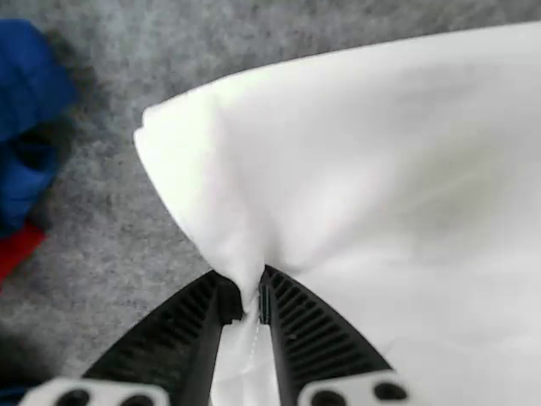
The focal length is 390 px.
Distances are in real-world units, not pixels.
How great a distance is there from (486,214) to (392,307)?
0.137 feet

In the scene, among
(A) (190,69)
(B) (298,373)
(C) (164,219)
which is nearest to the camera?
(B) (298,373)

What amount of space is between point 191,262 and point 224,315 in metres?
0.026

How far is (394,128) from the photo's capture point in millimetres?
106

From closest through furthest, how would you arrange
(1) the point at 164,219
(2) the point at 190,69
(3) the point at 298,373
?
(3) the point at 298,373 → (2) the point at 190,69 → (1) the point at 164,219

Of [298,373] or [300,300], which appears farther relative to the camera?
[300,300]

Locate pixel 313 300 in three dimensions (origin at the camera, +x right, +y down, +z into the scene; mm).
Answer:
(11, 25, 103)

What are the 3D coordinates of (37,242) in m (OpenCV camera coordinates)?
(-0.072, 0.012, 0.120)

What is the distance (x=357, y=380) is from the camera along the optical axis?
76 millimetres

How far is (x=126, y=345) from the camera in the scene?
0.284ft

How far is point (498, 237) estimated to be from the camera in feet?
0.406

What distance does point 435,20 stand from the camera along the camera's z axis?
0.097m

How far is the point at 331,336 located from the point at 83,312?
3.81 inches

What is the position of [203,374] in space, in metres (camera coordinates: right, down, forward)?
(-0.015, 0.039, 0.090)

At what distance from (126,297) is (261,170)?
71 millimetres

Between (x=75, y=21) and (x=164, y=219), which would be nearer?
(x=75, y=21)

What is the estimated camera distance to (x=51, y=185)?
0.384ft

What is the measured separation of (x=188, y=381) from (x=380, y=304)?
0.248ft

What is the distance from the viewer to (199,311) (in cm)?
10.0

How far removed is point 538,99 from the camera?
4.03 inches

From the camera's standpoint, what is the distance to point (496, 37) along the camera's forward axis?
95 millimetres

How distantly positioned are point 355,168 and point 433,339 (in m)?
0.070

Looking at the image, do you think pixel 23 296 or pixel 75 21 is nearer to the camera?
pixel 75 21
